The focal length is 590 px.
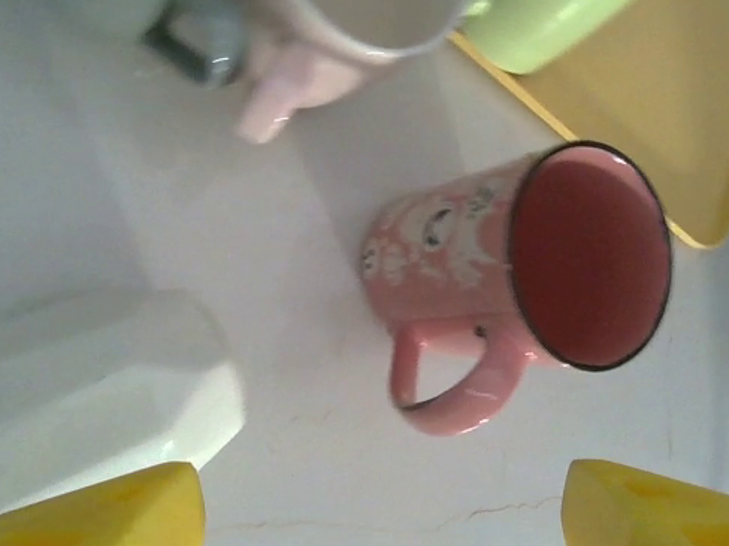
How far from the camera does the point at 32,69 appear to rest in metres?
0.240

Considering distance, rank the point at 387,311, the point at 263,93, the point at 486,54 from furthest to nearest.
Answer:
the point at 486,54
the point at 387,311
the point at 263,93

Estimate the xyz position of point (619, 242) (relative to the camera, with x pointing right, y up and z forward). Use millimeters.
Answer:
(108, 13, 247)

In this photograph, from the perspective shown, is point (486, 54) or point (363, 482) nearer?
point (363, 482)

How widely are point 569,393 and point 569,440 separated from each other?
0.095ft

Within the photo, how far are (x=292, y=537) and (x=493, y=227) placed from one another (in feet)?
0.584

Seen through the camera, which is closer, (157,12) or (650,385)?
(157,12)

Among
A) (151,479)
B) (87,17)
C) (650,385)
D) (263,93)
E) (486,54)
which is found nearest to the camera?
(151,479)

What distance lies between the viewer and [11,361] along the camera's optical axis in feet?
0.569

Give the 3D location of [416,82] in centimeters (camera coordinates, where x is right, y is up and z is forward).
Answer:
(2.9, 10.5, 32.3)

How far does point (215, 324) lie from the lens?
0.268 metres

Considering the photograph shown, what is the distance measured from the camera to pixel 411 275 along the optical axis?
0.827ft

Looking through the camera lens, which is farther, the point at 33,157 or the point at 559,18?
the point at 559,18

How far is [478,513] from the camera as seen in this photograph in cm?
32.6

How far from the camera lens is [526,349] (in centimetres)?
20.4

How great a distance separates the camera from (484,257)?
208 millimetres

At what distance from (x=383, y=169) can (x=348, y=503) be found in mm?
172

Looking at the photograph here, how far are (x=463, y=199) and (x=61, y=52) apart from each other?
0.178m

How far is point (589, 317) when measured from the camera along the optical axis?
24.6cm

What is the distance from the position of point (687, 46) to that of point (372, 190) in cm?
29.4

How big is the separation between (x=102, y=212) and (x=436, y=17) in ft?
0.516

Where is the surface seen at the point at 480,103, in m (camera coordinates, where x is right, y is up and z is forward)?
(0.068, 0.099, 0.342)

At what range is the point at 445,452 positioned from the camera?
0.318m
